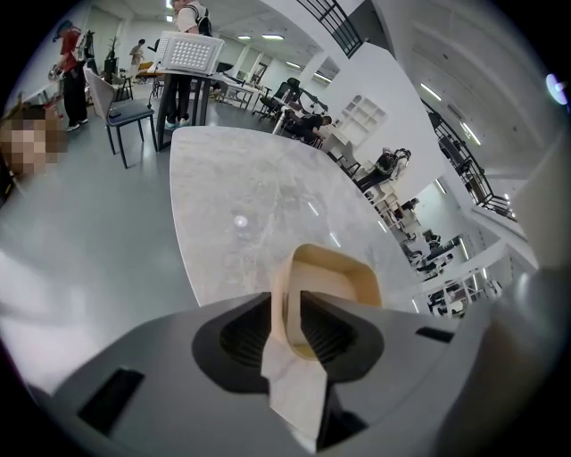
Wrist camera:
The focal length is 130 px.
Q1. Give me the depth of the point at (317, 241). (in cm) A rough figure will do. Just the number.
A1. 23

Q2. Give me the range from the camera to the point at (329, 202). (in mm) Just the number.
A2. 336

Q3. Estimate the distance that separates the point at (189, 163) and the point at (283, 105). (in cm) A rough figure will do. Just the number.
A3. 62

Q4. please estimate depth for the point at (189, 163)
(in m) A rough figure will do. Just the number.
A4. 0.18

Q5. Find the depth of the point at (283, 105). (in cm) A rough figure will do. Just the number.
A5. 52

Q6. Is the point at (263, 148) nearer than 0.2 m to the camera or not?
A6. No.

